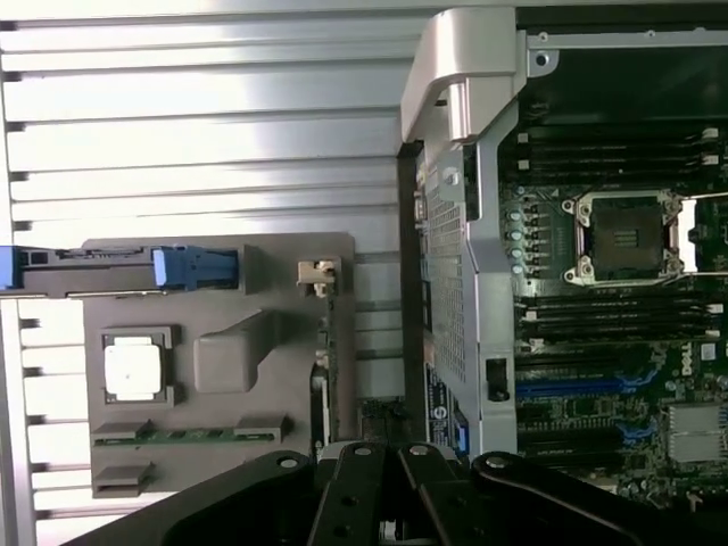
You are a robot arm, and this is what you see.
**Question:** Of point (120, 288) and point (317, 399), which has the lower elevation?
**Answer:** Point (317, 399)

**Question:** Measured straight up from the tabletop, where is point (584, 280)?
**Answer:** Around 1.6 cm

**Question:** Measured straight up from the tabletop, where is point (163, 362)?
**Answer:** Around 1.9 cm

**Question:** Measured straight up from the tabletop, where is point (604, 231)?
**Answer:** Around 1.7 cm

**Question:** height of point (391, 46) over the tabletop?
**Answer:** Around 0.0 cm

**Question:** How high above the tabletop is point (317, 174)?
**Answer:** Around 0.0 cm

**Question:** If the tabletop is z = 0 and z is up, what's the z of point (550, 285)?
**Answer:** Around 1.6 cm

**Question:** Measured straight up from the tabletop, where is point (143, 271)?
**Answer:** Around 15.6 cm

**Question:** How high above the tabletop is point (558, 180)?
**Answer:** Around 1.7 cm

